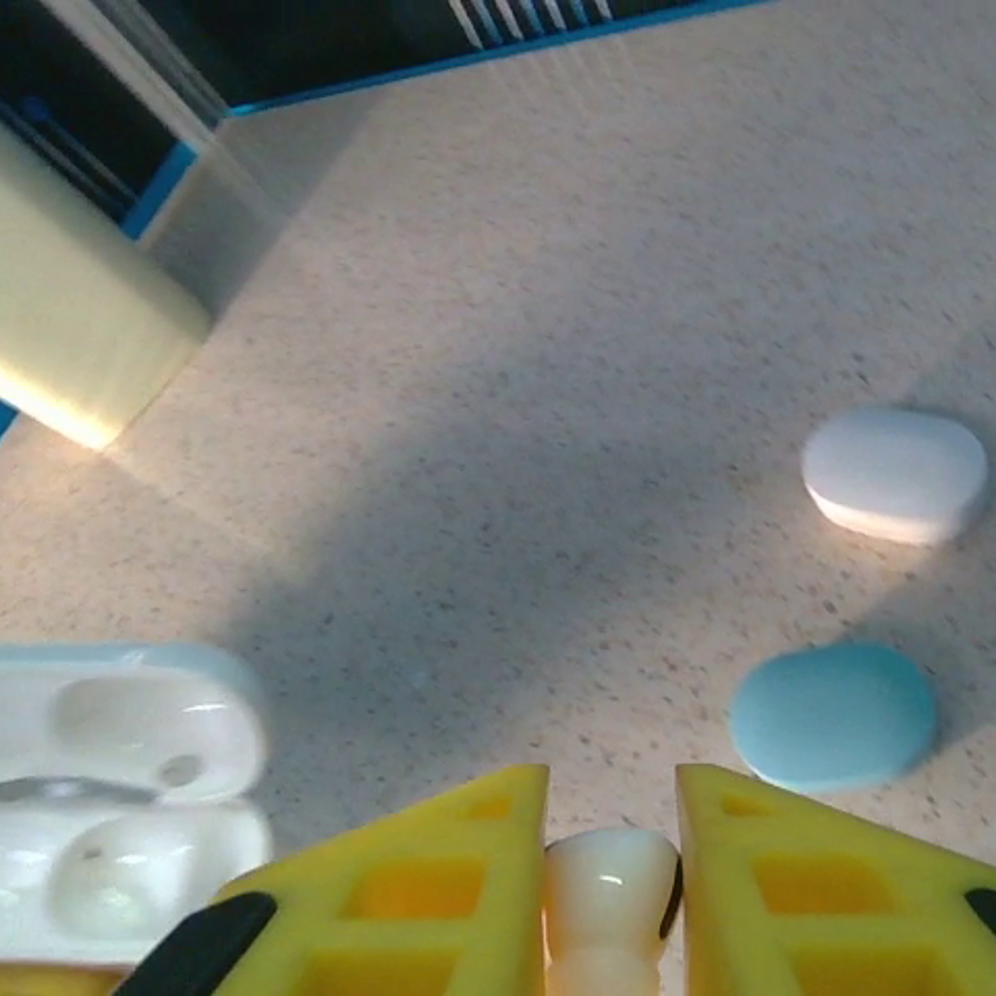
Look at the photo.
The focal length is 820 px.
viewer distance to the closed pale blue case near (835, 716): 235 mm
gripper opening for the closed white case near (895, 474): 59 mm
depth to the closed white case near (895, 474): 263 mm
